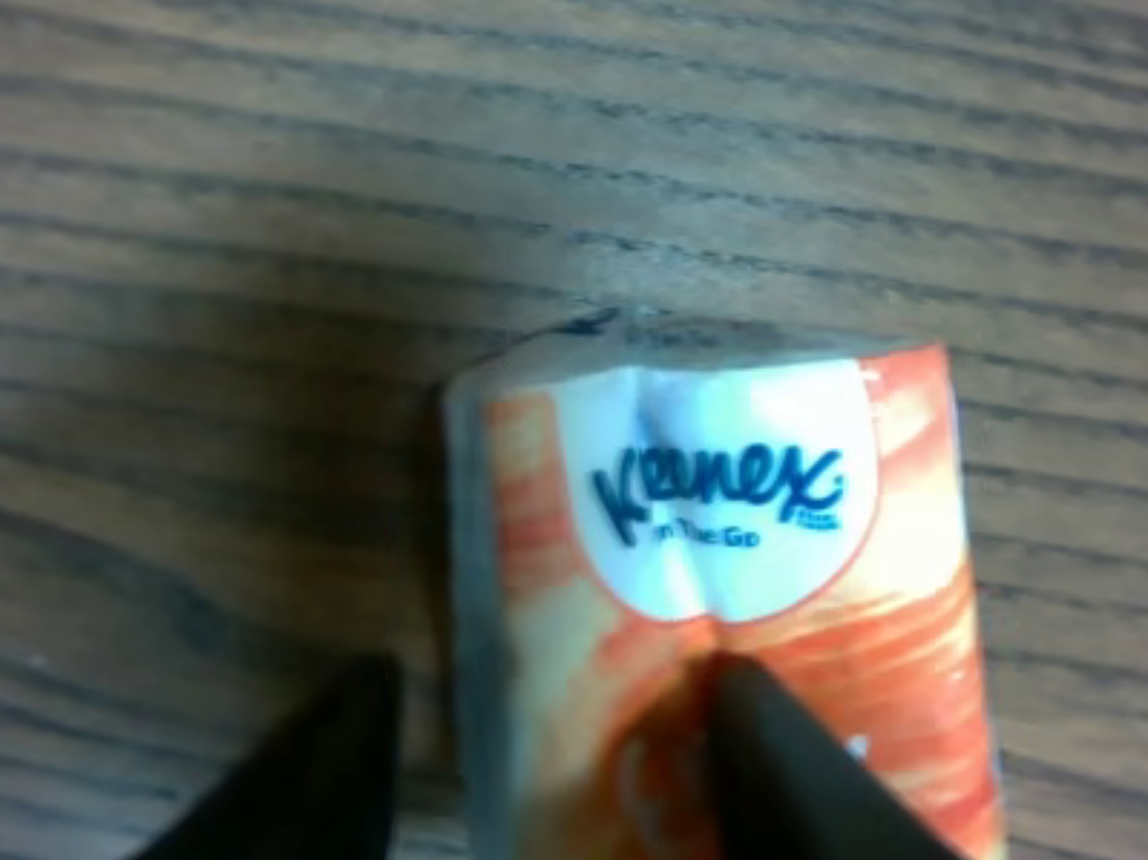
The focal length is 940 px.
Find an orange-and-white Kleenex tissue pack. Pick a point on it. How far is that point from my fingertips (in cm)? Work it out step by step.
Where the fingertips would meet: at (556, 706), depth ≈ 9.5 cm
Orange-and-white Kleenex tissue pack: at (712, 487), depth ≈ 8.4 cm
Forward = object depth − fingertip depth = 8.4 − 9.5 = -1.1 cm
Right of the fingertips ≈ 1.4 cm
Down from the fingertips ≈ -2.4 cm
Straight-line distance = √(forward² + right² + down²) = √((-1.1)² + 1.4² + (-2.4)²) = 3.0 cm
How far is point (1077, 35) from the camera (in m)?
0.12
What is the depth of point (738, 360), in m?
0.09
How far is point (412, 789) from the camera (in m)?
0.11
